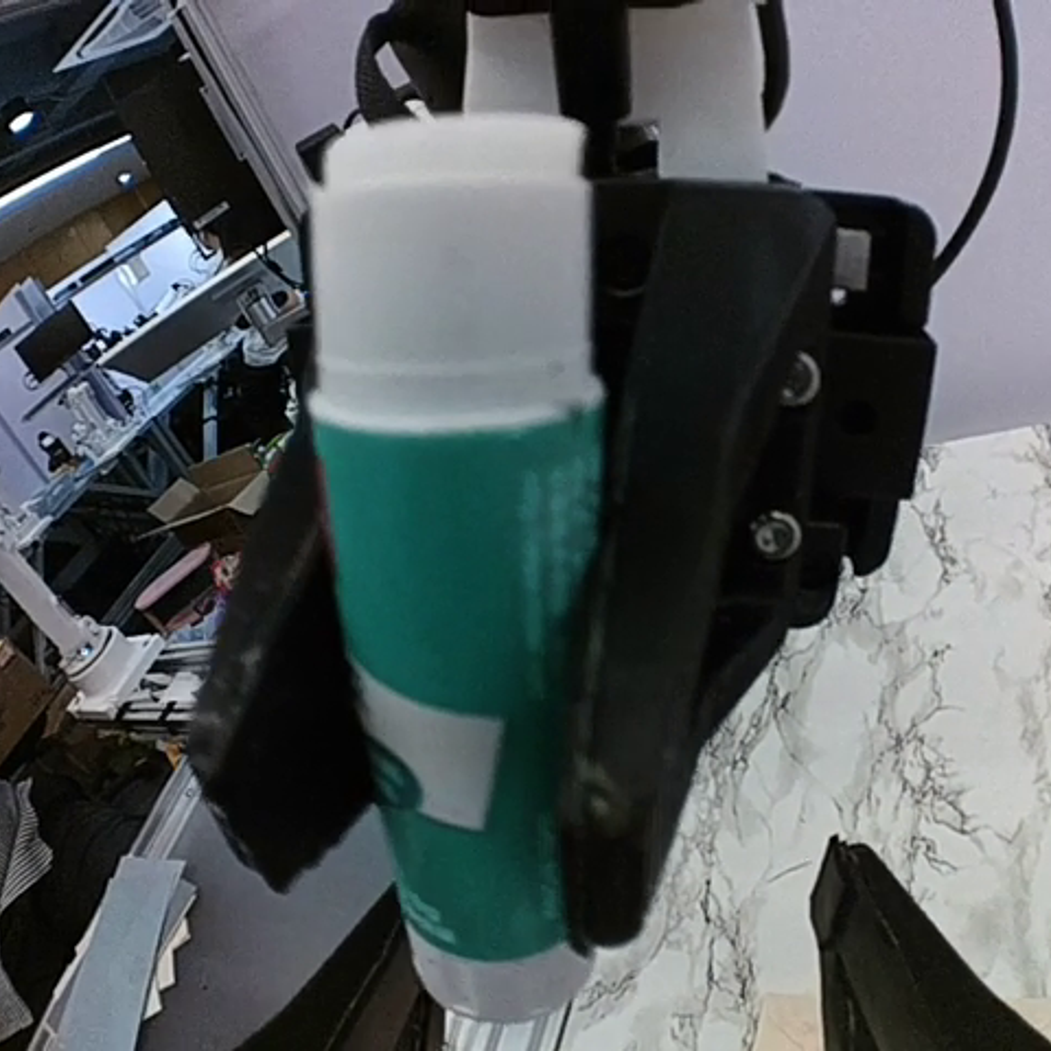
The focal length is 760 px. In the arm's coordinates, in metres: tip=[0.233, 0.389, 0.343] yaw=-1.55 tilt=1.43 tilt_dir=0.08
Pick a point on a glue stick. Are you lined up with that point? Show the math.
Glue stick: at (456, 403)
Where the gripper would land if it went straight down: (618, 903)
Error right in the image ≈ 0.019 m (as if seen from straight overhead; perspective puts the point's pixel left of the landing spot)
Error up in the image ≈ -0.009 m (as if seen from straight overhead; perspective puts the point's pixel above the landing spot)
Image right, in the arm's axes = (cos(yaw), sin(yaw)) = (cos(-1.55), sin(-1.55)) = (0.021, -1.000)
Image up, in the arm's axes = (-sin(yaw), cos(yaw)) = (1.000, 0.021)
Move = error right × image right + error up × image up = 0.019 × (0.021, -1.000) + (-0.009) × (1.000, 0.021) = (-0.009, -0.019) m
New position = tip + move = (0.233, 0.389) + (-0.009, -0.019) = (0.224, 0.370) m
Distance to move = √((-0.009)² + (-0.019)²) = 0.021 m
Lined up (within 0.02 m)? 0.021 ≥ 0.02, so no
